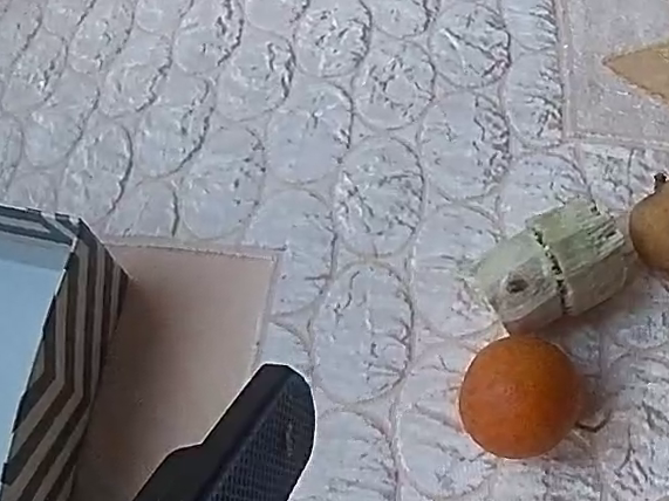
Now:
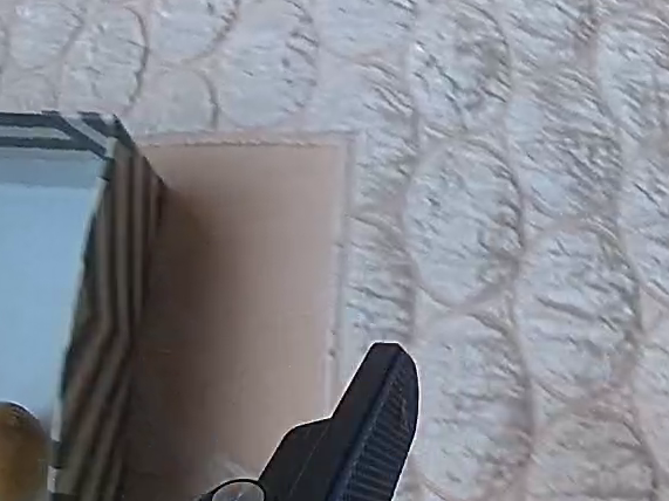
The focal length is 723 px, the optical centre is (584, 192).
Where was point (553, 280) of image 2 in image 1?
[431, 391]
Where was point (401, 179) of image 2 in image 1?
[315, 292]
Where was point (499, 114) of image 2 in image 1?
[406, 241]
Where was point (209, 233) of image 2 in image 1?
[158, 322]
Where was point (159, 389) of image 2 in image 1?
[105, 442]
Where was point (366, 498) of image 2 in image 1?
on the gripper
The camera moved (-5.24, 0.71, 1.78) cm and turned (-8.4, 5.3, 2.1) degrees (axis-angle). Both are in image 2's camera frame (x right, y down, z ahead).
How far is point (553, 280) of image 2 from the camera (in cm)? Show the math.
Match in image 1: (431, 391)
Lens distortion: too large to triangulate
Depth ≈ 17.9 cm
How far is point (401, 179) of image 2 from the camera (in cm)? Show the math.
Match in image 1: (315, 292)
Lens distortion: too large to triangulate
Depth ≈ 18.3 cm
